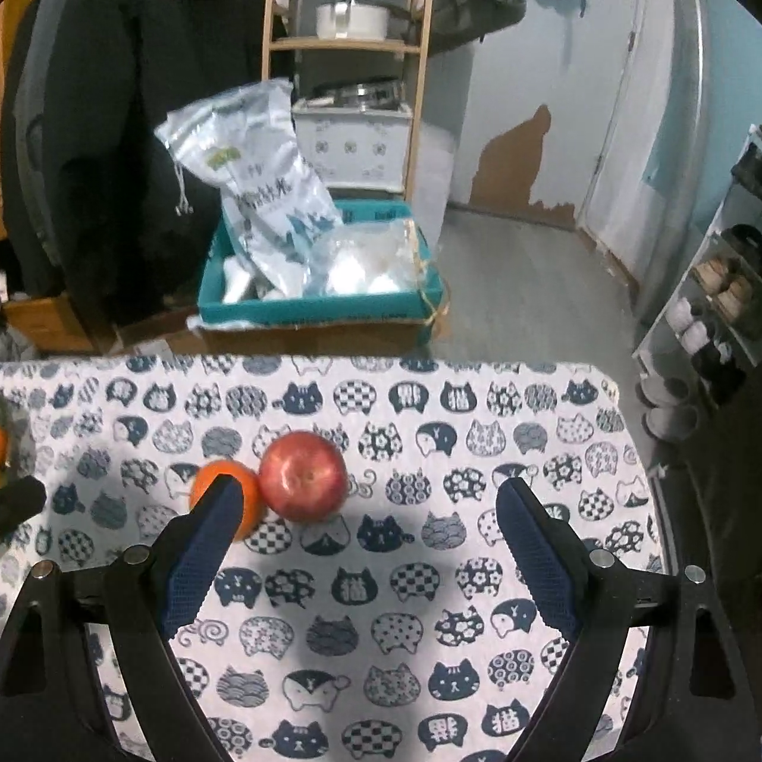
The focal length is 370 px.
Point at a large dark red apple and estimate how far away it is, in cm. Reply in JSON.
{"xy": [303, 479], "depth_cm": 26.0}
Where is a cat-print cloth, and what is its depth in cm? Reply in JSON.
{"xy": [383, 637], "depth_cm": 23.4}
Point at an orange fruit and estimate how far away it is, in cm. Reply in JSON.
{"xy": [254, 508], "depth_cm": 25.5}
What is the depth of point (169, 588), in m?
0.062
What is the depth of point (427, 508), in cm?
31.0
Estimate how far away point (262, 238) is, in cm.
50.3
